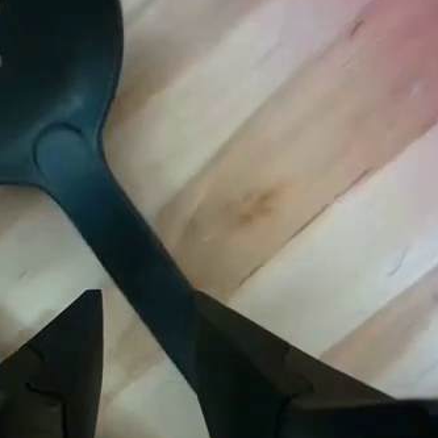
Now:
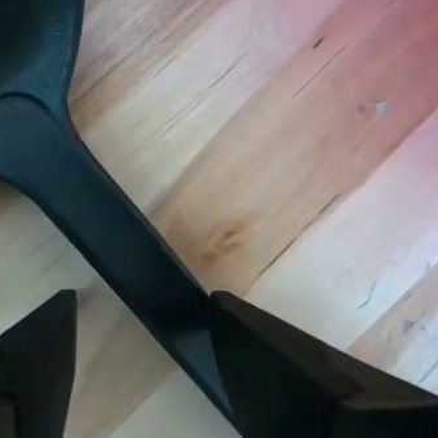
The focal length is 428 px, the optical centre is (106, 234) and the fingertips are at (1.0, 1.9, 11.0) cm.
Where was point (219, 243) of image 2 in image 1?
[254, 206]
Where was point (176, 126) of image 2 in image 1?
[221, 102]
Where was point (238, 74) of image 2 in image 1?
[278, 56]
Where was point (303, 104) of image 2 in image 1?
[339, 82]
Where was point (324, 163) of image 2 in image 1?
[358, 136]
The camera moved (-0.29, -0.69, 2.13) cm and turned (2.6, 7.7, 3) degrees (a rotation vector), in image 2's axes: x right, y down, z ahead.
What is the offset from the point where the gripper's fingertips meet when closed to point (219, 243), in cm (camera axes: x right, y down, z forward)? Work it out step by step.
Same point in image 1: (254, 206)
Lens distortion: small
Corrected for the turn = (254, 206) rotated by (-2.6, -7.7, -3) degrees = (191, 220)
Disparity in x = 191 - 219 = -28 px
Pixels from centre = 191 - 106 = 85 px
Depth = (focal length * move right - pixels from centre * move ahead) / disparity = (428 * (-0.29) - 85 * 2.13) / (-28) = (-124.12 - 181.05) / (-28) = -305.17 / (-28) = 10.9 cm
Right of the camera = (x - centre x) * depth / focal length = (219 - 106) * 10.9 / 428 = 2.9 cm
Down from the camera = (y - centre y) * depth / focal length = (243 - 234) * 10.9 / 428 = 0.2 cm
Offset = (right, down, depth) - fingertips = (2.9, 0.2, 10.9) - (1.0, 1.9, 11.0) = (1.9, -1.7, -0.1) cm
Is that point where the fingertips would close? maybe
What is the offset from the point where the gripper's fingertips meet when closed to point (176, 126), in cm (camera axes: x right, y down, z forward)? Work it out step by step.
Same point in image 1: (221, 102)
Lens distortion: small
Corrected for the turn = (221, 102) rotated by (-2.6, -7.7, -3) degrees = (154, 122)
Disparity in x = 154 - 176 = -22 px
Pixels from centre = 154 - 106 = 48 px
Depth = (focal length * move right - pixels from centre * move ahead) / disparity = (428 * (-0.29) - 48 * 2.13) / (-22) = (-124.12 - 102.24) / (-22) = -226.36 / (-22) = 10.3 cm
Right of the camera = (x - centre x) * depth / focal length = (176 - 106) * 10.3 / 428 = 1.7 cm
Down from the camera = (y - centre y) * depth / focal length = (126 - 234) * 10.3 / 428 = -2.6 cm
Offset = (right, down, depth) - fingertips = (1.7, -2.6, 10.3) - (1.0, 1.9, 11.0) = (0.7, -4.5, -0.7) cm
Is that point where the fingertips would close? no
